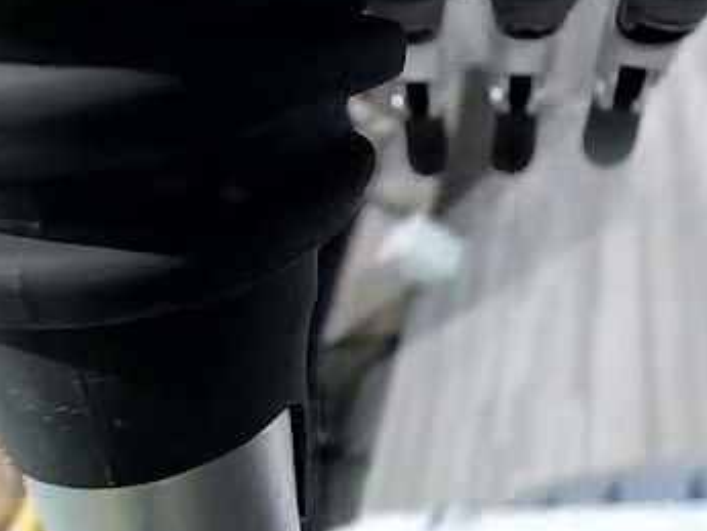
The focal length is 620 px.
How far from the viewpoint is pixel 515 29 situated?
0.128 m

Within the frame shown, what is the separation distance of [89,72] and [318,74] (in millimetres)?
25

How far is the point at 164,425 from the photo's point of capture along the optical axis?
3.38 inches

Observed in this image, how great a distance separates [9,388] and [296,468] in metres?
0.049

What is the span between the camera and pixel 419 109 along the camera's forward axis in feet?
0.530

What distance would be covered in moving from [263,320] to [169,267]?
0.018 m

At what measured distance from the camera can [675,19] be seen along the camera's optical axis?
4.22 inches

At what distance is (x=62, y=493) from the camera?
0.089 metres

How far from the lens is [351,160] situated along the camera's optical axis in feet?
0.289

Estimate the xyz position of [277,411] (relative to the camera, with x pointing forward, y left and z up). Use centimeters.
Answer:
(9.7, 1.1, -2.2)

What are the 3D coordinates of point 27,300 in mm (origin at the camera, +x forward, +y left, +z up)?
(66, 32, -3)

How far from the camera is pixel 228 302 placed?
8.0 centimetres

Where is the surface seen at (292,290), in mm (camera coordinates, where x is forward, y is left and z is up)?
(86, 8, -3)

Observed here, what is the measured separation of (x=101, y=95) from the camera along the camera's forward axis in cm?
5.7

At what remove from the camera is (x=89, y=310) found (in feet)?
0.224

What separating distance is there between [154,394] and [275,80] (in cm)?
4.2
